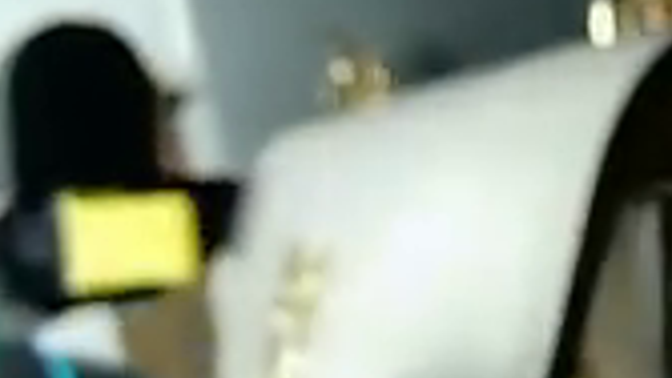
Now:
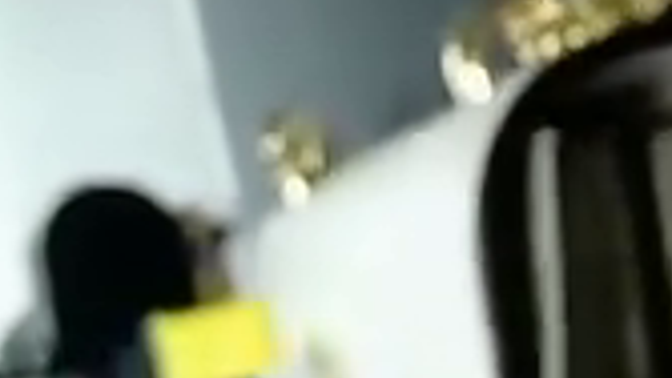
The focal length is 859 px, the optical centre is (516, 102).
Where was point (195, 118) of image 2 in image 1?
out of view
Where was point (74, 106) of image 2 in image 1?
out of view
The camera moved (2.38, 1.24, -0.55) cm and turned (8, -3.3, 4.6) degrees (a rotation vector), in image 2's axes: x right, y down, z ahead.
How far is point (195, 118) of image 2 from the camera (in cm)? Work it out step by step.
Match in image 1: out of view, so can't triangulate
Depth ≈ 256.7 cm
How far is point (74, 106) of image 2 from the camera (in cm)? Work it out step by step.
Match in image 1: out of view, so can't triangulate
Depth ≈ 239.9 cm
